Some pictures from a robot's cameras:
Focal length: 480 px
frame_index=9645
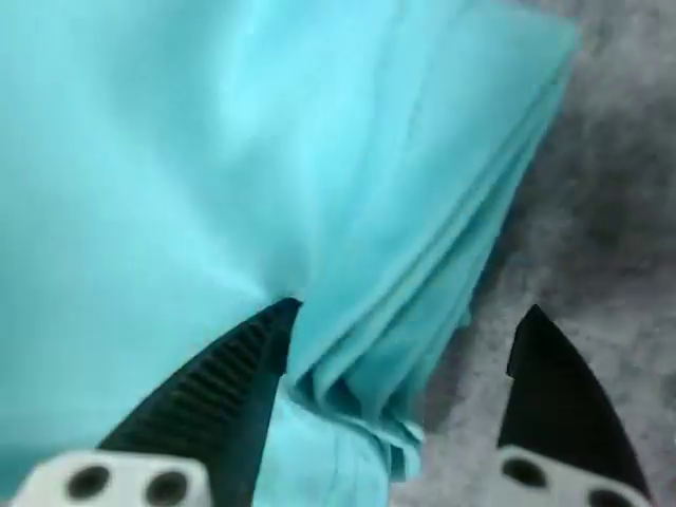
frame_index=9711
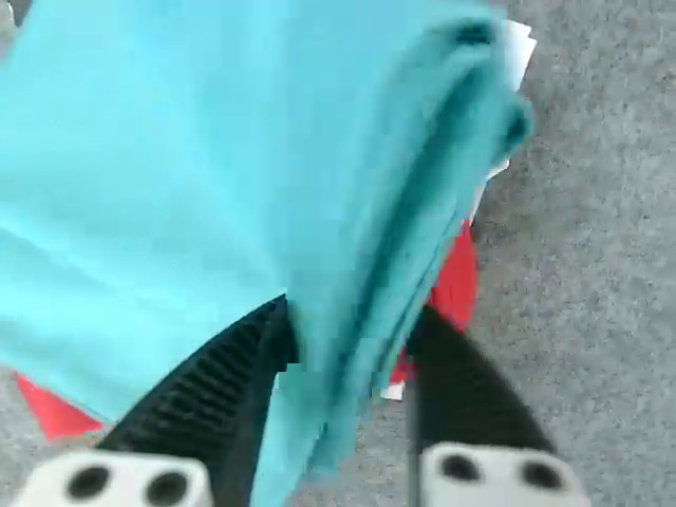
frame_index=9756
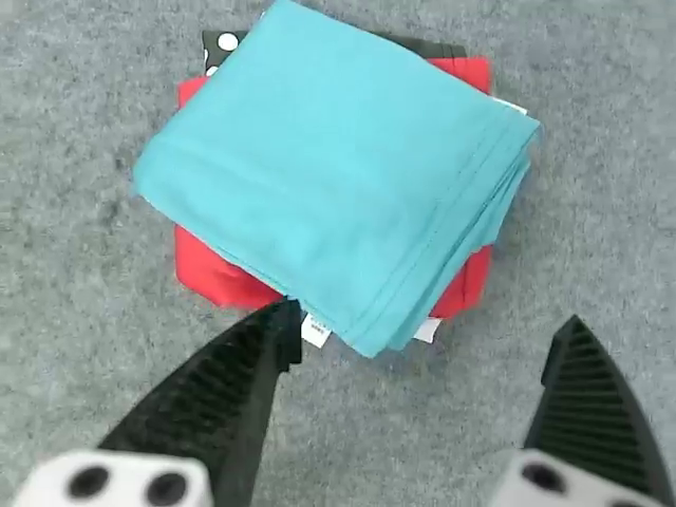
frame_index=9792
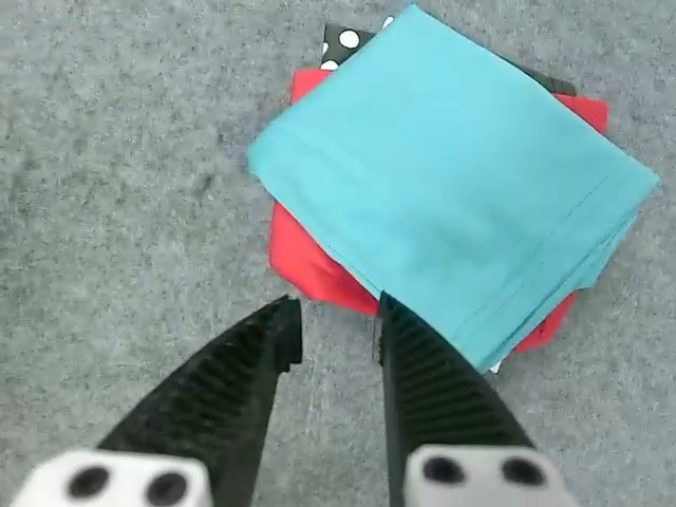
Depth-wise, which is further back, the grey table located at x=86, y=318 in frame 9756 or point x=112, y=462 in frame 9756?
the grey table located at x=86, y=318 in frame 9756
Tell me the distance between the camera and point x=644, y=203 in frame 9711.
Depth: 23.3 cm.
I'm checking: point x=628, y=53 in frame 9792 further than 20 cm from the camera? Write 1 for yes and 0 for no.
1
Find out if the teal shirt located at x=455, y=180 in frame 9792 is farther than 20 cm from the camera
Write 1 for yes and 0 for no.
1
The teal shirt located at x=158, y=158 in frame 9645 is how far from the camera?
It's about 10.2 cm away.
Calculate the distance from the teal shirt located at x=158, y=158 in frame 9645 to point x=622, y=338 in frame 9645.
About 11.7 cm, straight-line.
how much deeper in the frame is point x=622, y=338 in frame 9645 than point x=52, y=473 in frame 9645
By about 4.4 cm.
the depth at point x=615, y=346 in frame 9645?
Maybe 12.0 cm.
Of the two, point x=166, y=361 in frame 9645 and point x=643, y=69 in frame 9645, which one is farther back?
The more distant is point x=166, y=361 in frame 9645.
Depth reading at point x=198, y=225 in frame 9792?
About 29.3 cm.
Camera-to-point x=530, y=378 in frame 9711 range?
25.1 cm from the camera.
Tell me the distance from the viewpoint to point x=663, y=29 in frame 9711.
Close to 21.4 cm.
